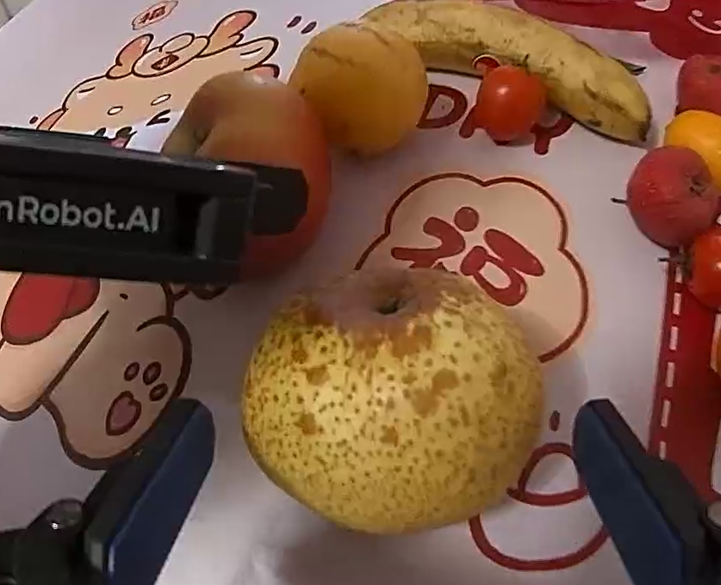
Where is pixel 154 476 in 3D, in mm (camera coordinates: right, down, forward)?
(-38, 34, 88)

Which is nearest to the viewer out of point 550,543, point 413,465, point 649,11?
point 413,465

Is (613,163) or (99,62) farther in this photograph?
(99,62)

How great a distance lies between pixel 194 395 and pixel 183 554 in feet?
0.179

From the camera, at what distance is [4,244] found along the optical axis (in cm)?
6.7

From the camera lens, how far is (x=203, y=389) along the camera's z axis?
0.173 metres

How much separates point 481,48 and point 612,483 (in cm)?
18.5

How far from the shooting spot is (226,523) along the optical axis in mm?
148

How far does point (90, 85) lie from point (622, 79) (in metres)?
0.314

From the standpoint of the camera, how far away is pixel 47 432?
173 mm

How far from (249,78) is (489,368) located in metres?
0.123

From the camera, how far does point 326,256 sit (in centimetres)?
19.2

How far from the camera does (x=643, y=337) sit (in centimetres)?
15.4

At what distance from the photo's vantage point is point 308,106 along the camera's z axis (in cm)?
17.0

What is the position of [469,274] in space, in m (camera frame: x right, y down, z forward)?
(0.037, -0.006, 0.178)

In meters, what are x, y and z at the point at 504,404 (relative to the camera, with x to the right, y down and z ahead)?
(0.029, 0.023, 0.103)

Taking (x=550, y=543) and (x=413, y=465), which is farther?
(x=550, y=543)

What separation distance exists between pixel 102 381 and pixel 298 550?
0.097 metres

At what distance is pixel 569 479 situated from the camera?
137 mm

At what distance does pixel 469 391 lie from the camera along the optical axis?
99mm

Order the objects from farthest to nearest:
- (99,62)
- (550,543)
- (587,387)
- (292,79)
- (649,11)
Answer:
(99,62)
(649,11)
(292,79)
(587,387)
(550,543)

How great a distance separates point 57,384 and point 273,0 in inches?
10.64
